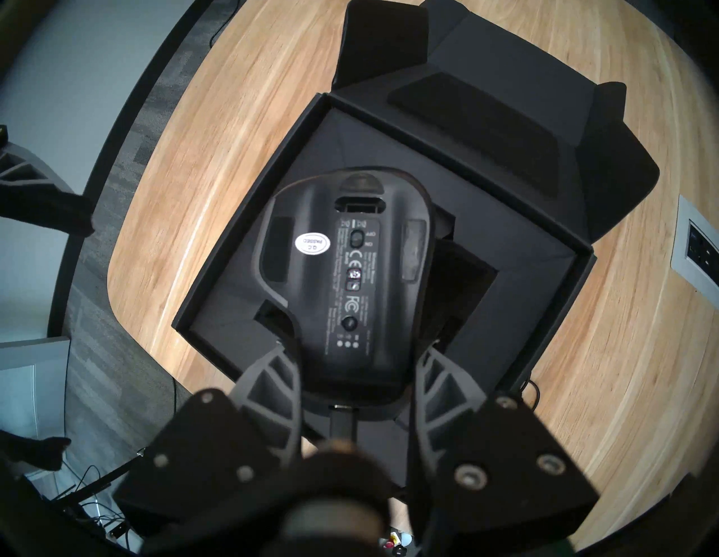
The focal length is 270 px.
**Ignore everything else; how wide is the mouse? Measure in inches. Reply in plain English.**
Edge to edge, the mouse spans 2.7 inches.

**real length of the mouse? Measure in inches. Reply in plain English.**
A ruler laid along the mouse would read about 3.8 inches.

